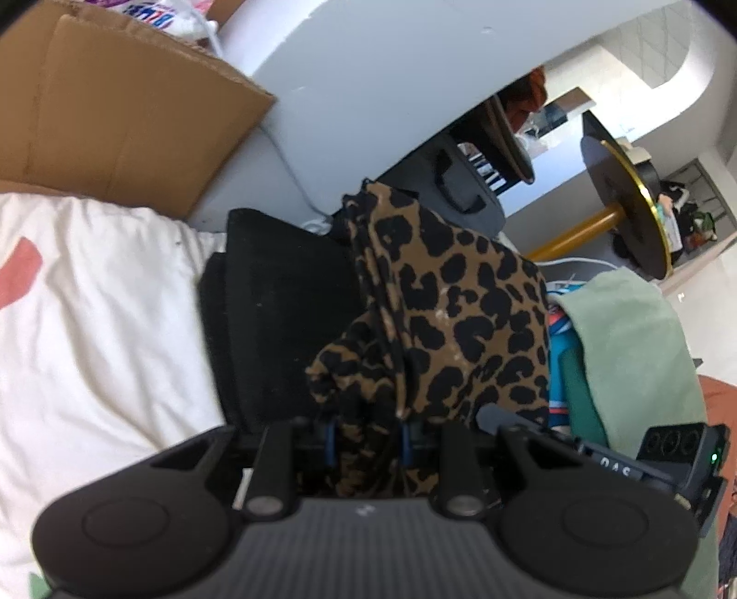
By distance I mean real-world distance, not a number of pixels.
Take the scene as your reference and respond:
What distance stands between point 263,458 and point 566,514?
0.069m

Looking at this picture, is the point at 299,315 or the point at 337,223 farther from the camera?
the point at 337,223

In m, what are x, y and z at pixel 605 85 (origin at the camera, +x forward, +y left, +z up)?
(2.126, -2.362, 2.325)

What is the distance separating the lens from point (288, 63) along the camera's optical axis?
26.0 cm

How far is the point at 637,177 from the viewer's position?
65.8 centimetres

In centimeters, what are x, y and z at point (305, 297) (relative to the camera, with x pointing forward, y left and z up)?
(41.7, 7.6, 2.8)

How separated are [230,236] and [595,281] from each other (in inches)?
17.86

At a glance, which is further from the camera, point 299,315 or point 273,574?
point 299,315

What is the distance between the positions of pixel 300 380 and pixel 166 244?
213 millimetres

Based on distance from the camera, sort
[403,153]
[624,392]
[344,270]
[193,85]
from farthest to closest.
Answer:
[344,270], [403,153], [624,392], [193,85]

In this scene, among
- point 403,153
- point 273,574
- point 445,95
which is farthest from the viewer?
point 403,153

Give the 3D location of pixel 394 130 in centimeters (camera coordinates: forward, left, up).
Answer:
(38.1, -3.5, 23.8)

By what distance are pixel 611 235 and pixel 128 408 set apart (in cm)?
301.8

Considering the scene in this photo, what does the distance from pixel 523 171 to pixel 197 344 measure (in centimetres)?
75.1

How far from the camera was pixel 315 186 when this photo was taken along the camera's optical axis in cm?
43.0

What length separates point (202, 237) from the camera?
0.378 metres

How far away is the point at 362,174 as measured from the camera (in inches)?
17.19

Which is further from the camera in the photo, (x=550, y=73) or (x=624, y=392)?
(x=550, y=73)

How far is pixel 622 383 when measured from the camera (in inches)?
11.29

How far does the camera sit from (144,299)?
0.288 metres

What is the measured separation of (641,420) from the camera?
26.4 cm

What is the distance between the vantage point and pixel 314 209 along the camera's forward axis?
18.49 inches

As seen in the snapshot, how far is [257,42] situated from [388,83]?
15.7cm
